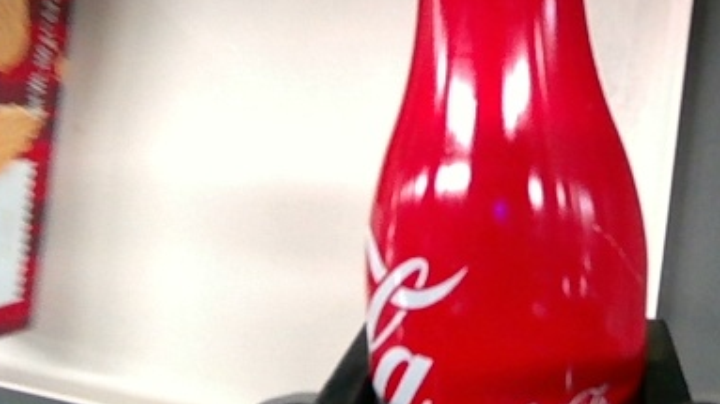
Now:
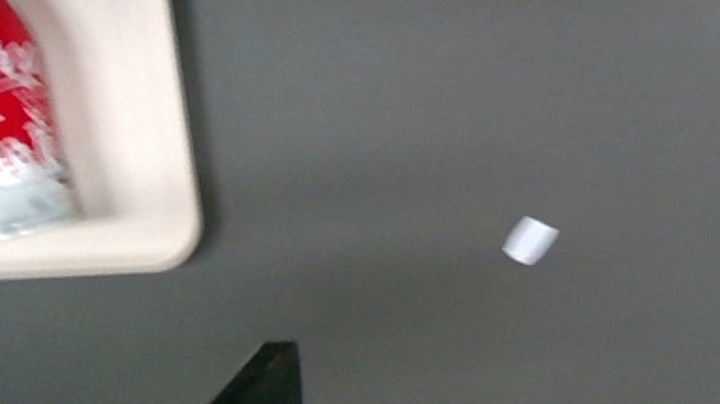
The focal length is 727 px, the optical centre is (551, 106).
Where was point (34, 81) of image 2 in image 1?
hidden
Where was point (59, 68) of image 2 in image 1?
hidden
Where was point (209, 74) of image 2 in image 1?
[709, 254]
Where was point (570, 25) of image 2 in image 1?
out of view
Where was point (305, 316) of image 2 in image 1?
out of view
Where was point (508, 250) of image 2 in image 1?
out of view
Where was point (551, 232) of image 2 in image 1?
out of view
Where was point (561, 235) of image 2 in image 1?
out of view
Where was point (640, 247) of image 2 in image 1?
out of view
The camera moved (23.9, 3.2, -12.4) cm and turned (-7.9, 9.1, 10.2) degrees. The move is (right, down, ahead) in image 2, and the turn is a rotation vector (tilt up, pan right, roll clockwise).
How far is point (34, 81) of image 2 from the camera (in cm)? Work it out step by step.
Same point in image 1: hidden, so can't triangulate
Depth ≈ 41.5 cm
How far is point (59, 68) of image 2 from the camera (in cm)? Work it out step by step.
Same point in image 1: hidden, so can't triangulate
Depth ≈ 45.2 cm
